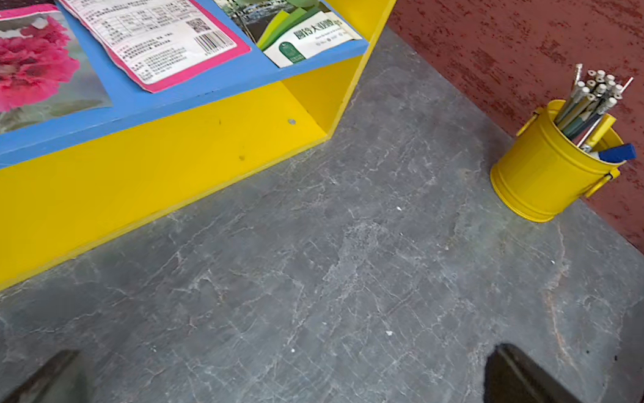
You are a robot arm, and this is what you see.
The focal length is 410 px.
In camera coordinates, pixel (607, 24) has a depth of 56.2 centimetres.
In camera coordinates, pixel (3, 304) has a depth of 30.9 centimetres.
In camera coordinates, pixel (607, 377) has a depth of 46.9 centimetres.
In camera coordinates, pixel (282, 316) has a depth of 38.3 centimetres.
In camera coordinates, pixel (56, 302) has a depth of 32.4 centimetres.
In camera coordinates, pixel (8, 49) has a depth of 25.3 centimetres.
